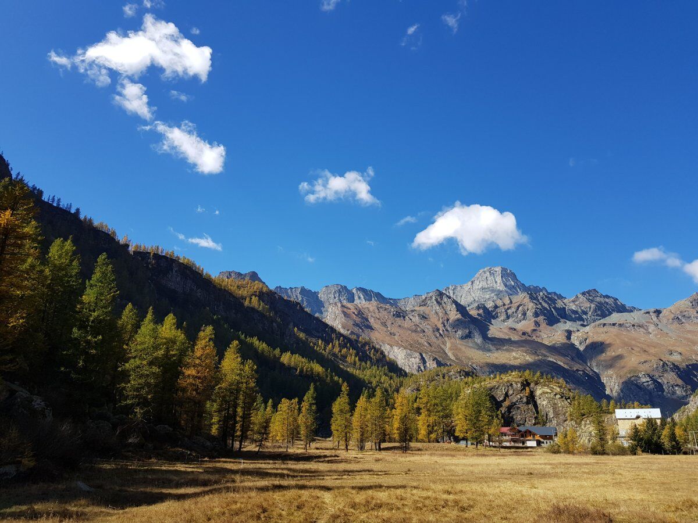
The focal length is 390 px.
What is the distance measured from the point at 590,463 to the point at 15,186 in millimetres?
70313

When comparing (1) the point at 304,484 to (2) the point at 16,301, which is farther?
(1) the point at 304,484

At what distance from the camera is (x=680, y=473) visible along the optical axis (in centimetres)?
3966

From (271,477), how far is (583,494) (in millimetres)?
22248

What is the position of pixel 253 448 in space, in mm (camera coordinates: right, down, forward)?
(-18261, 35690, 75188)

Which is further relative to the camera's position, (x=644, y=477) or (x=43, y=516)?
(x=644, y=477)

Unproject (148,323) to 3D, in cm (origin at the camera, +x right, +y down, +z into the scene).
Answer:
(-2510, 783, 4934)

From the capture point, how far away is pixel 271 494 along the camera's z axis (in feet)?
72.4

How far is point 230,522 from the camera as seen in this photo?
16.2 metres

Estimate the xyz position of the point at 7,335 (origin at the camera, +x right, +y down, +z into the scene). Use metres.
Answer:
(-20.21, 4.39, 23.30)

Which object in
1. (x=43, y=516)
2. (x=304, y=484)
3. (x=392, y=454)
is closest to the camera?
(x=43, y=516)

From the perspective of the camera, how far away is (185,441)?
144 feet

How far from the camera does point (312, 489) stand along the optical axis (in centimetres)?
2516

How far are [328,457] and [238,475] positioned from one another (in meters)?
33.1

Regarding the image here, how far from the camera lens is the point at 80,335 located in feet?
118

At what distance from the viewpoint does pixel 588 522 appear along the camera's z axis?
17.8m

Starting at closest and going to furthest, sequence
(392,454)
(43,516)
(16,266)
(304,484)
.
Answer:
1. (43,516)
2. (16,266)
3. (304,484)
4. (392,454)

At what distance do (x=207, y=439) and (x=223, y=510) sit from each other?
127 ft

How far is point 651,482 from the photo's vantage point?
33031 millimetres

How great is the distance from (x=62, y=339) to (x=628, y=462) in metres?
74.2

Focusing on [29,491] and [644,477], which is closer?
[29,491]

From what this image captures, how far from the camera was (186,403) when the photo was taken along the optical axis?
4550cm

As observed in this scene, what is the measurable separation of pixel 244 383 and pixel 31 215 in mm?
34914
